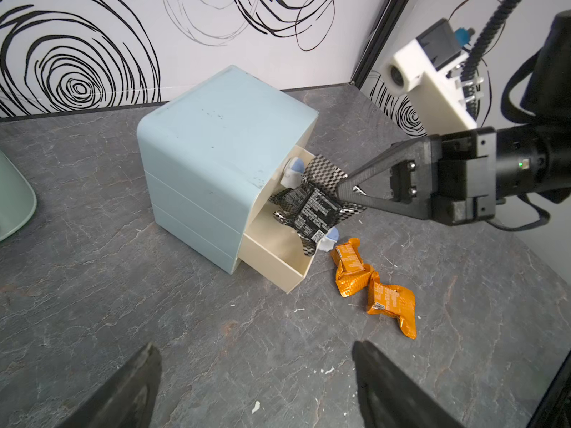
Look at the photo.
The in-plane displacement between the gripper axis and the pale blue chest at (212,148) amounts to 4.0 centimetres left and 4.0 centimetres up.
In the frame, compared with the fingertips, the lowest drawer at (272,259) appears higher.
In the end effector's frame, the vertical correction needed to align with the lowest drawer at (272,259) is 6.2 centimetres down.
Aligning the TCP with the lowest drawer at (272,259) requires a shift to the right.
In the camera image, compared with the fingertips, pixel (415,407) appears lower.
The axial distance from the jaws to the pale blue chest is 16.1 centimetres.
